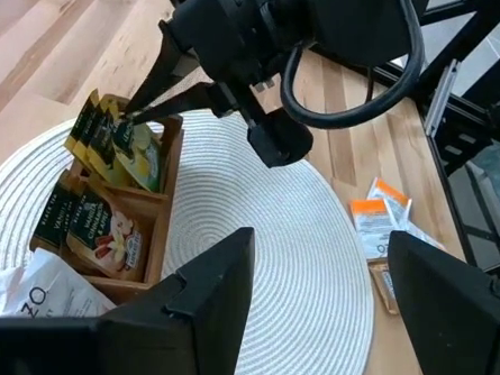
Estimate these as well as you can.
fingertip approach offset of the packet at pixel [108, 239]: 13 centimetres.
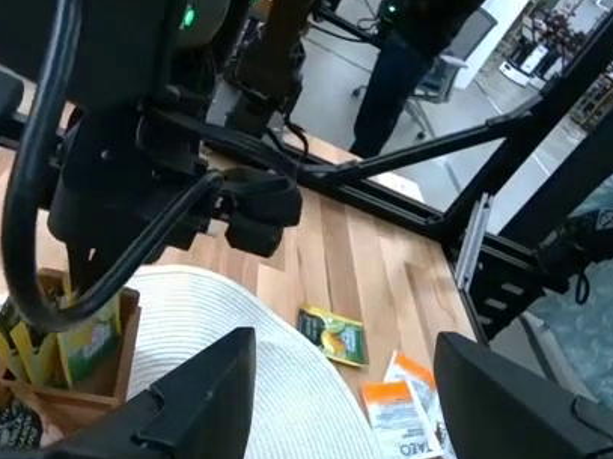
fingertip approach offset of the packet at pixel [396, 416]: 30 centimetres.
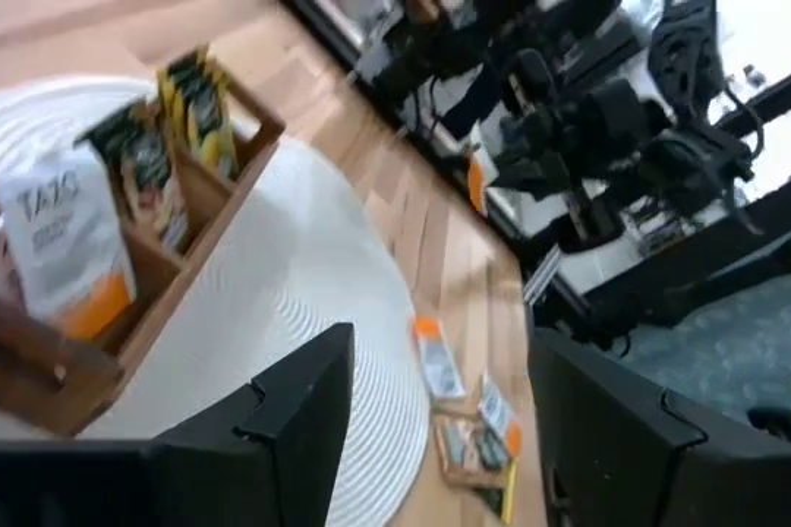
fingertip approach offset of the packet at pixel [128, 138]: 16 centimetres.
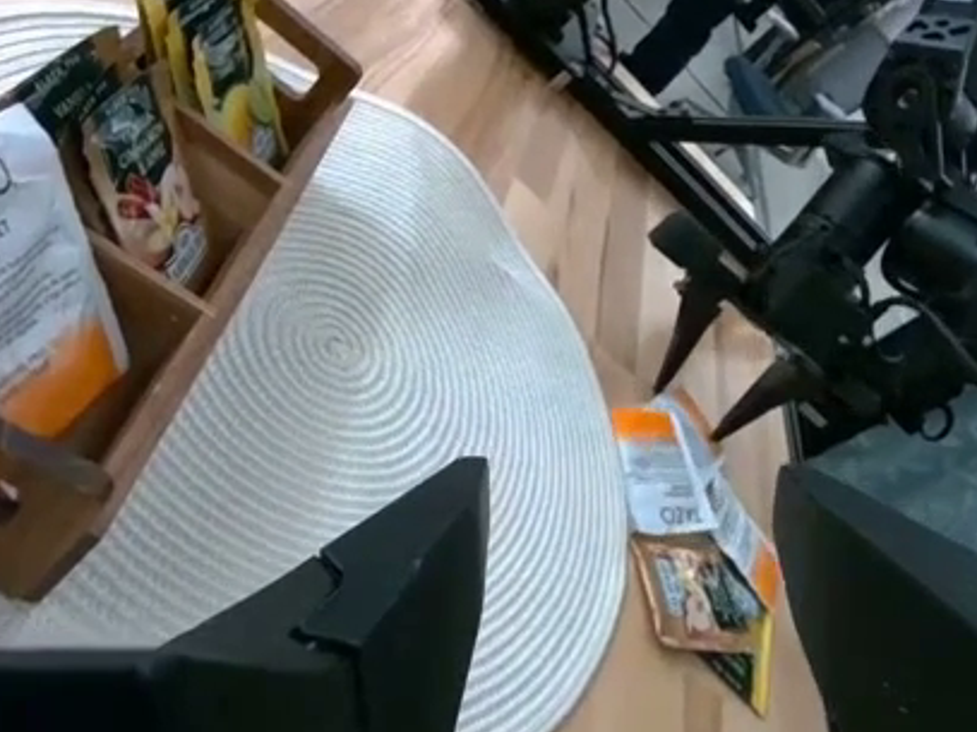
fingertip approach offset of the packet at pixel [138, 176]: 16 centimetres.
